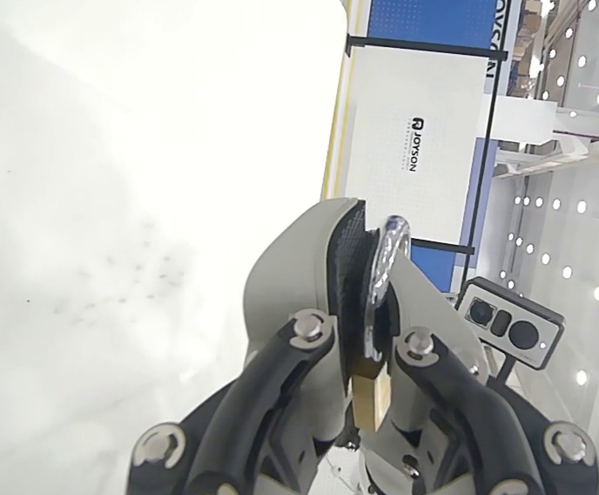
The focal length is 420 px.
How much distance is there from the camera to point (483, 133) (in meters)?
2.78

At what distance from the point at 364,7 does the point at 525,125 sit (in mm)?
3967

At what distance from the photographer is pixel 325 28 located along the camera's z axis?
0.57 meters

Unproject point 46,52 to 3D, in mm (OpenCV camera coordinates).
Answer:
(-120, -92, 213)

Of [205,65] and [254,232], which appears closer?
[205,65]

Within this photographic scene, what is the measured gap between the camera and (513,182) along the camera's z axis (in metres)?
7.03

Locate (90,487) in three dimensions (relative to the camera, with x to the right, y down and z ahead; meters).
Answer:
(-0.149, 0.172, 0.321)

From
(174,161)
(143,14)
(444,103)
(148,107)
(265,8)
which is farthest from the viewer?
(444,103)

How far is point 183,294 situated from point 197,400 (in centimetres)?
14.2

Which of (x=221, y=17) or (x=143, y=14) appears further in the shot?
(x=221, y=17)

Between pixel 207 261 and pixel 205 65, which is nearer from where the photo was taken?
pixel 205 65

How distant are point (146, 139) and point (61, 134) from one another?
66mm

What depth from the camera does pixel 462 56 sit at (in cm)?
274.6

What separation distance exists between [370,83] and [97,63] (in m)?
3.06

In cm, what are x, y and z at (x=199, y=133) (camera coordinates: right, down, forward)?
(-7.9, -9.1, 34.9)

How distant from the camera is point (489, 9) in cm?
262.8

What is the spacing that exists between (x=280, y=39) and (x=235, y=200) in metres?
0.18

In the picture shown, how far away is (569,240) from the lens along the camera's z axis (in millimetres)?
6377

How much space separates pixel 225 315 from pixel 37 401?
8.94 inches

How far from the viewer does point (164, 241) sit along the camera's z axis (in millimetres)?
336

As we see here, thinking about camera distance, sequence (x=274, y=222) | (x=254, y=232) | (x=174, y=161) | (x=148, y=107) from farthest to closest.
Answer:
(x=274, y=222)
(x=254, y=232)
(x=174, y=161)
(x=148, y=107)

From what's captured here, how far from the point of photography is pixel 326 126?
66.8 centimetres

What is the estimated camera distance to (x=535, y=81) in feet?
21.23
